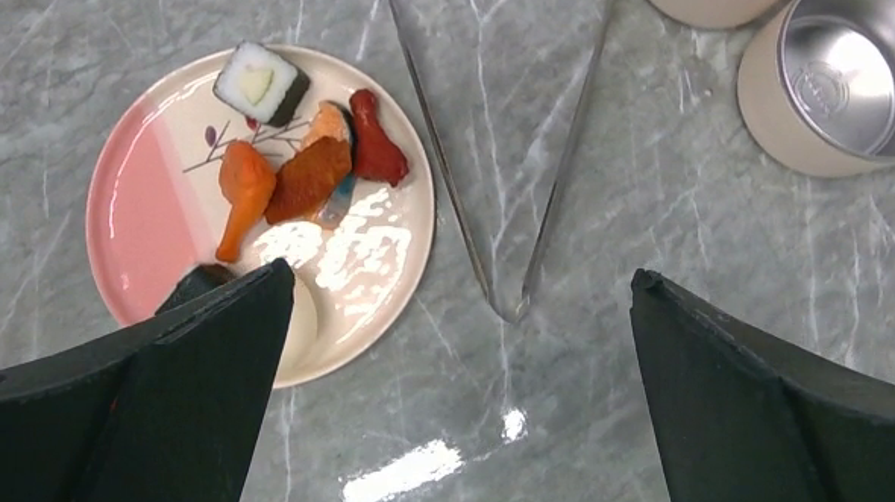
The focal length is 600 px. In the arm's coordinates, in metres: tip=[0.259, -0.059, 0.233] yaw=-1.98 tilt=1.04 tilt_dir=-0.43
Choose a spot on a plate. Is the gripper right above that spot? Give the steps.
Plate: pixel (157, 205)
Going straight down, the gripper lands at: (462, 296)
Gap right in the image: about -0.188 m
Gap up in the image: about 0.054 m
Image right, in the arm's axes = (cos(yaw), sin(yaw)) = (cos(-1.98), sin(-1.98)) = (-0.398, -0.917)
Image up, in the arm's axes = (-sin(yaw), cos(yaw)) = (0.917, -0.398)
Move = gap right * image right + gap up * image up = -0.188 * (-0.398, -0.917) + 0.054 * (0.917, -0.398) = (0.124, 0.151) m
New position = tip + move = (0.259, -0.059) + (0.124, 0.151) = (0.383, 0.092) m
Distance to move = sqrt(0.124^2 + 0.151^2) = 0.195 m
Lined up (within 0.02 m)? 0.195 >= 0.02, so no
